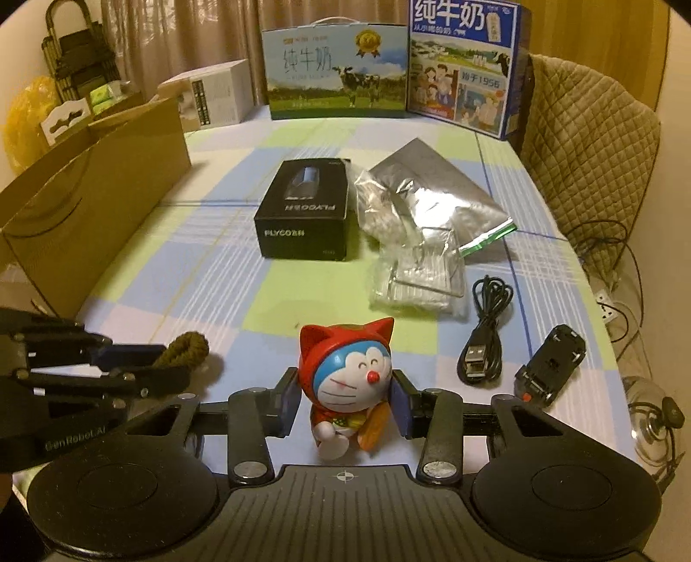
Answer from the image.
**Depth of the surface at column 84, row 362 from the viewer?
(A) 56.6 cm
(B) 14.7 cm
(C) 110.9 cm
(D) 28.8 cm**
B

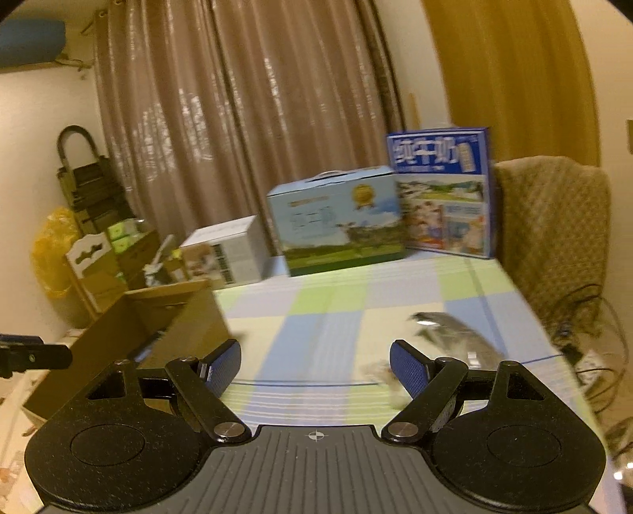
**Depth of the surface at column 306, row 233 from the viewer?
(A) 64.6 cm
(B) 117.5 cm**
A

